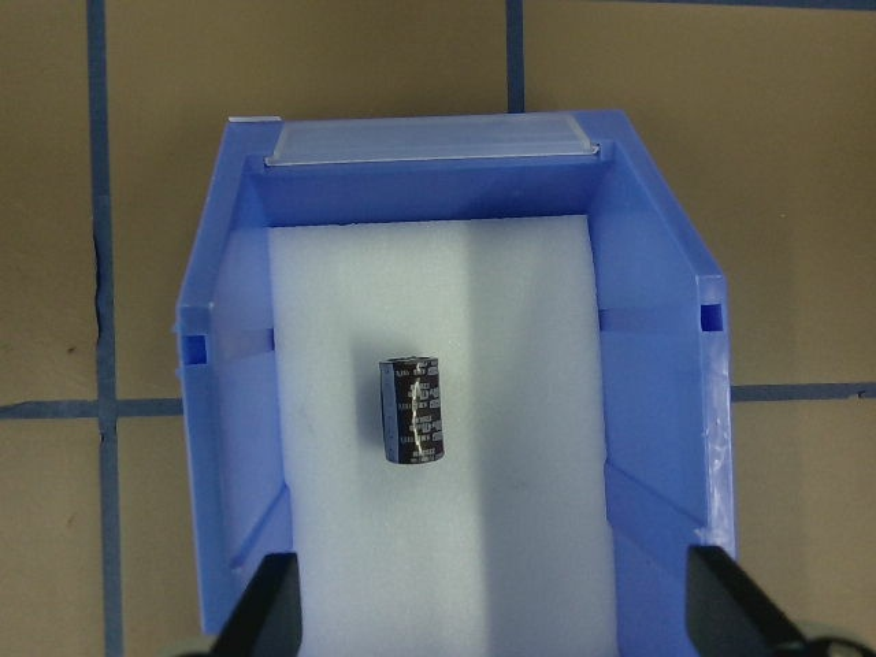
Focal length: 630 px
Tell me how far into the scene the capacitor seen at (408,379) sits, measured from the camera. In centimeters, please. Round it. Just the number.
32
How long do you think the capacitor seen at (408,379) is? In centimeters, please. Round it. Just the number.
5
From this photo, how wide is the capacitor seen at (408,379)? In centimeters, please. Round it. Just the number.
3
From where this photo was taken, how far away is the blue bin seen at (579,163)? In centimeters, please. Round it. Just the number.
31
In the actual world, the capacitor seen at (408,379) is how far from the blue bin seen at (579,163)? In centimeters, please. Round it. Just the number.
14
